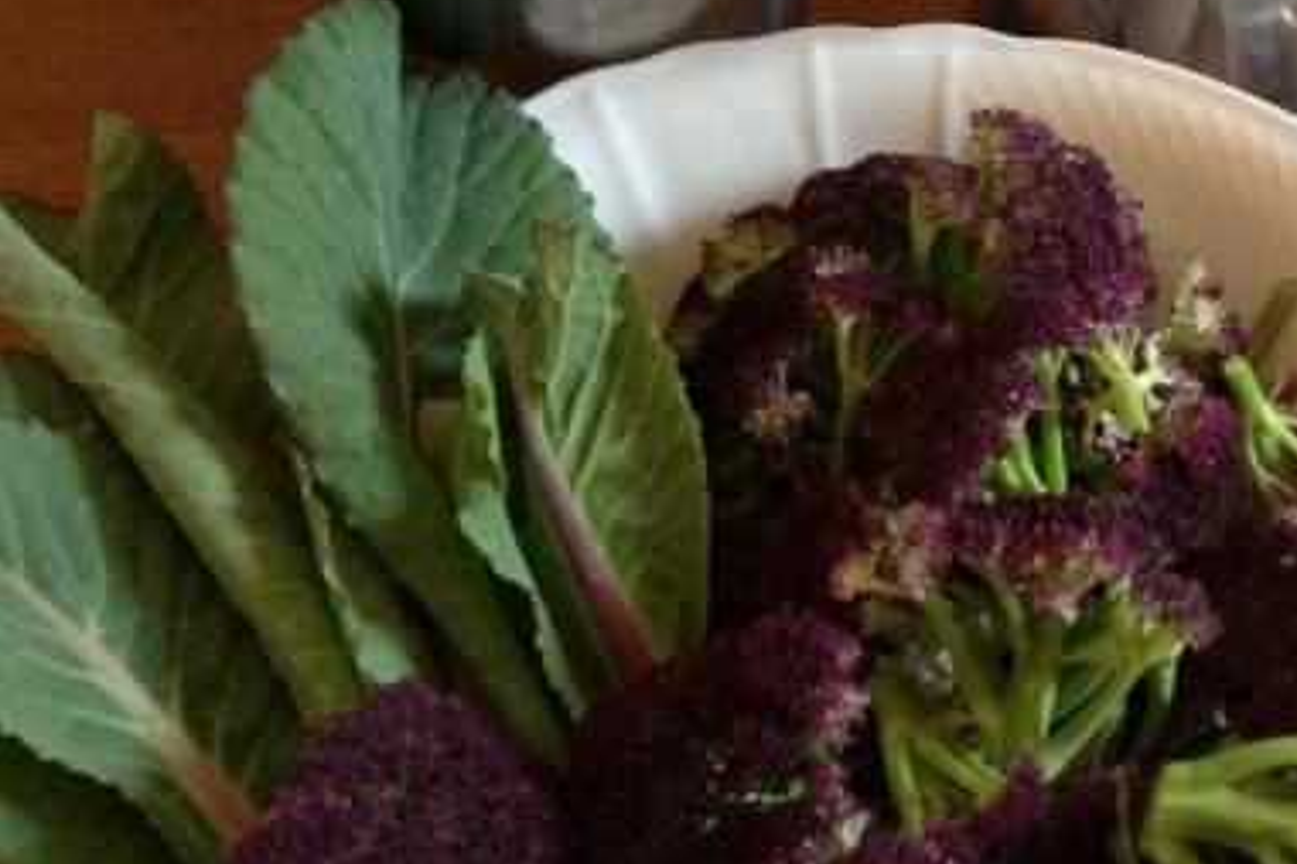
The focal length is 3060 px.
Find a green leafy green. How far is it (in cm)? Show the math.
Position in the image: (390, 298)
Opposite edges: (343, 5), (540, 756)
Size in pixels = √((540 - 343)² + (756 - 5)²) = 776 px
Actual size ≈ 13.9 cm
Distance from the camera = focal length × actual size / size in pixels = 3060 × 13.9 / 776 = 54.8 cm
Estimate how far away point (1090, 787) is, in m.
0.53
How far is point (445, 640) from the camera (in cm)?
54.5
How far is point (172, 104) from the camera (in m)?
0.69
